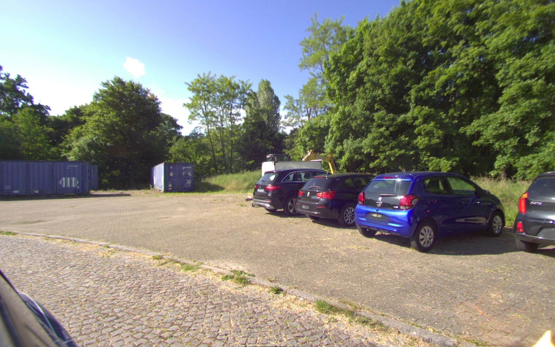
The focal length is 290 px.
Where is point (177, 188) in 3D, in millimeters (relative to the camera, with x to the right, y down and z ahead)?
(-8314, 1362, 25152)

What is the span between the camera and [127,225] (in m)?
9.44

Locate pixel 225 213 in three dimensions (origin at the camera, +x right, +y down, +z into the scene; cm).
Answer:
(-194, 161, 1174)

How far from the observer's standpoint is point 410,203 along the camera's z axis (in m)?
5.24

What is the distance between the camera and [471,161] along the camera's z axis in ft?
59.7

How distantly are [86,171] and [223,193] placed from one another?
10524 mm

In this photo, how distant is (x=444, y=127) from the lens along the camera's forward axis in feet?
62.4

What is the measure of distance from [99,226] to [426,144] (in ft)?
60.1

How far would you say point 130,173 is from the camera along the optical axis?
38833 mm

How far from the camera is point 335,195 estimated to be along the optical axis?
7.66m

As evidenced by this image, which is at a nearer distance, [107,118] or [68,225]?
[68,225]

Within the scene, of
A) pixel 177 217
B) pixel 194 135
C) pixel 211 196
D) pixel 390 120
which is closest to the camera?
pixel 177 217

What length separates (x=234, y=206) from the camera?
1414cm

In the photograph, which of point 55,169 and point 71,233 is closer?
point 71,233

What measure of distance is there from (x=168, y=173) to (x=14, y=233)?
1687 centimetres

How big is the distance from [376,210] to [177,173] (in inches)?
862

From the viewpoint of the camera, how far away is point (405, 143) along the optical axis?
781 inches

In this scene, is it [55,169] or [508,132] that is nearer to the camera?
[508,132]

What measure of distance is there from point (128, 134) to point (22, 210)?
26.1 meters

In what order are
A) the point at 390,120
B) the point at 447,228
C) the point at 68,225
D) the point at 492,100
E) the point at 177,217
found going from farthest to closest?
1. the point at 390,120
2. the point at 492,100
3. the point at 177,217
4. the point at 68,225
5. the point at 447,228

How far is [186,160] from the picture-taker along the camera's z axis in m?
54.1

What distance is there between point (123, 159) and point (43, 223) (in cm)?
2670

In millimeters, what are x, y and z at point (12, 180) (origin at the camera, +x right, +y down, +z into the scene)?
(-18209, 546, 20175)
